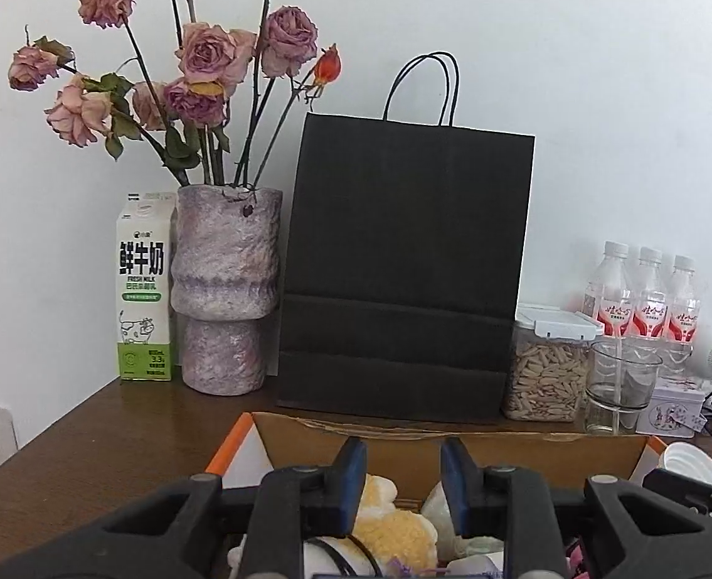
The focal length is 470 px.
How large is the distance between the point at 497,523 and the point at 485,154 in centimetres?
45.3

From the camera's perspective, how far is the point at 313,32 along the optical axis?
1.361 ft

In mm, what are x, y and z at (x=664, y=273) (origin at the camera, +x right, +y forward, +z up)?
(438, 567, 32)

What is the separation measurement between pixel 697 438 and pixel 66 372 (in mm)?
960

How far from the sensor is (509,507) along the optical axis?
7.7 centimetres

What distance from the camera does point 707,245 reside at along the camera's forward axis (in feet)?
1.887

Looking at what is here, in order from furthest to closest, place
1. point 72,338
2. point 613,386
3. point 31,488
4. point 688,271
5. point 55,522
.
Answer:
point 72,338 > point 688,271 > point 613,386 > point 31,488 > point 55,522

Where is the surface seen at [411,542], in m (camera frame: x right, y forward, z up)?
(0.028, 0.223, -0.134)

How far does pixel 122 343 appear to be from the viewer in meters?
0.546

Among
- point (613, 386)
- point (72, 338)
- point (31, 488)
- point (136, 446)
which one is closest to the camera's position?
point (31, 488)

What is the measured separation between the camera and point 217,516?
0.276 feet

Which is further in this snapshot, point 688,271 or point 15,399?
point 15,399

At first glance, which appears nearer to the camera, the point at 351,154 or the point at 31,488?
the point at 31,488

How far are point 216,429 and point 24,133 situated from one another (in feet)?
2.039

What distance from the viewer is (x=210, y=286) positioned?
1.658ft

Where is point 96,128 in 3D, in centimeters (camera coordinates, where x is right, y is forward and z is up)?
(-27.2, 41.3, 17.1)

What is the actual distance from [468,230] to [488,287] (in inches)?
2.57

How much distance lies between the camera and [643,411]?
483mm

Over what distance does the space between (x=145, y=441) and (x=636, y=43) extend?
82.0 cm

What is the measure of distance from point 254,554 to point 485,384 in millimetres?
474

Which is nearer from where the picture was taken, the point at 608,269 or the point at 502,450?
the point at 502,450

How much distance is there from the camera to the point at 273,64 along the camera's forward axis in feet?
1.381

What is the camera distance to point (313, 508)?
0.282 ft
